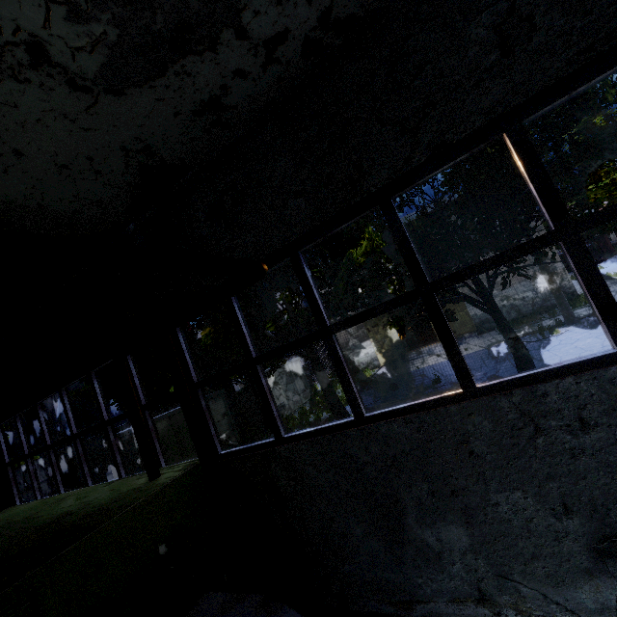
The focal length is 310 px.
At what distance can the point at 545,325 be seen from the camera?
1778 centimetres

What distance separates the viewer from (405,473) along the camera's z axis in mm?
3564

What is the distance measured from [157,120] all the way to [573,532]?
6157mm

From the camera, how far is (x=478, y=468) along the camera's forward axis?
3217 mm

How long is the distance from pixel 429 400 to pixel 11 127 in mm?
5222

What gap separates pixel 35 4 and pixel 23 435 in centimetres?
969

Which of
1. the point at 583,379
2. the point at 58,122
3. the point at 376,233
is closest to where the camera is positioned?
the point at 583,379

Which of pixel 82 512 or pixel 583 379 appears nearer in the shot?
pixel 583 379

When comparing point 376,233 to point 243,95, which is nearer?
point 243,95

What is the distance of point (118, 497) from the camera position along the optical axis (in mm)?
3350

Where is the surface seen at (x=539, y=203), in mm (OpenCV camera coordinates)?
(2193, -993, 2930)

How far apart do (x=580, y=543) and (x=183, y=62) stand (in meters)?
6.07

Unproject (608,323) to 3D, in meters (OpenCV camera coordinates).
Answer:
(2.64, 0.13, 2.71)

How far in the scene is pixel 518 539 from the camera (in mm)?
3098

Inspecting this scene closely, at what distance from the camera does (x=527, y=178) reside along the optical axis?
2924mm

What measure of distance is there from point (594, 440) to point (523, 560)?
4.73ft

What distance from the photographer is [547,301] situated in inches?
834

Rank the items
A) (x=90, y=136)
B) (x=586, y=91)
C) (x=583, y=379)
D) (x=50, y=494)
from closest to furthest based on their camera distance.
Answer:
1. (x=583, y=379)
2. (x=90, y=136)
3. (x=586, y=91)
4. (x=50, y=494)

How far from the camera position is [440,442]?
11.1 ft

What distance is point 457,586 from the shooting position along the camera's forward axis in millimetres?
3389

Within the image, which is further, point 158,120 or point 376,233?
point 376,233

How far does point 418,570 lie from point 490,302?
6.79 metres

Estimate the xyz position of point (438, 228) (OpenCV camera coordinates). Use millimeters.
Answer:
(4269, -2650, 10156)
